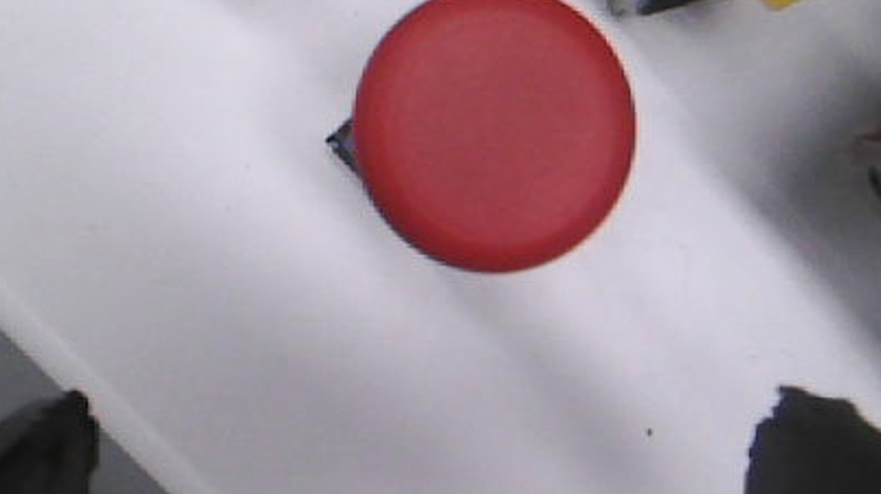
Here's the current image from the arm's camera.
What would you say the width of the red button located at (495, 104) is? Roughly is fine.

approximately 37 millimetres

